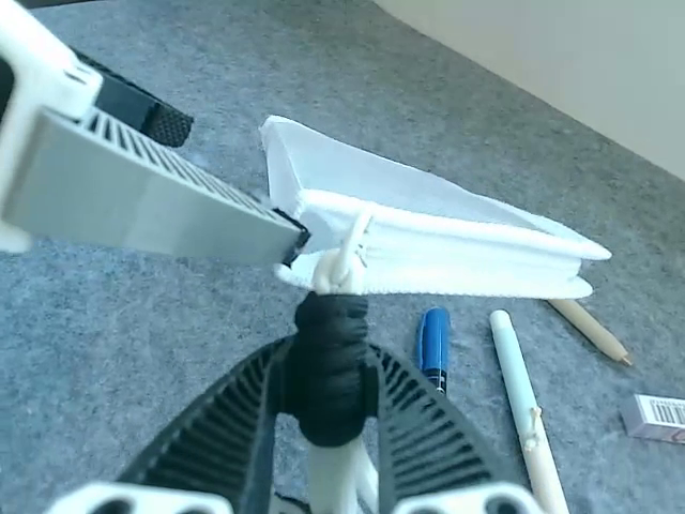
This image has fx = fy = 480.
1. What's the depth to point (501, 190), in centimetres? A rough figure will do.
37 cm
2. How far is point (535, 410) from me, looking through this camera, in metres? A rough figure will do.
0.22 m
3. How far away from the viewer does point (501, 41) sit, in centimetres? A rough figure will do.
51 cm
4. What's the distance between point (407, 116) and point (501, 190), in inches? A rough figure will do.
5 in
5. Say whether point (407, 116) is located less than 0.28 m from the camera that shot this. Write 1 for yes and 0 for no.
0
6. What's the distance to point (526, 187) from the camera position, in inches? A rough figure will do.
15 in
